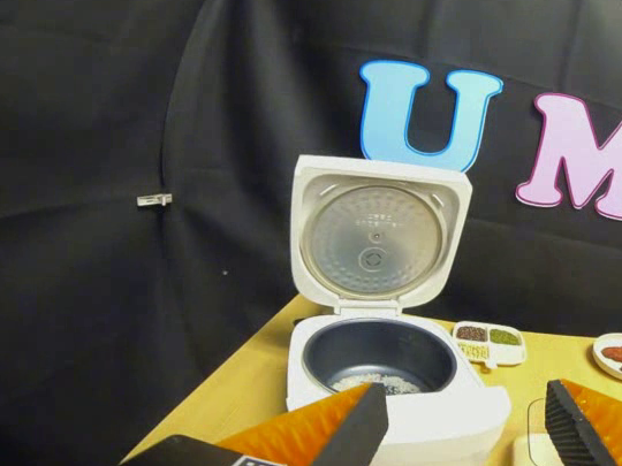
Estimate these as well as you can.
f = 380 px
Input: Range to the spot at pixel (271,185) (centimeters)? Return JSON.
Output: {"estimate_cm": 92.5}
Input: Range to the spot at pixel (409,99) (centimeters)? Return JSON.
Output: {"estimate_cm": 75.3}
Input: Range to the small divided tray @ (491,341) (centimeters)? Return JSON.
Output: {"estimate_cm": 65.7}
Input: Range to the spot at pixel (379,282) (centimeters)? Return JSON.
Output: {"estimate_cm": 53.3}
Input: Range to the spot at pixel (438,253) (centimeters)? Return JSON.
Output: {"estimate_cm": 50.1}
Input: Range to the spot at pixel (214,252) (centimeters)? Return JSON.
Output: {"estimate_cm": 100.2}
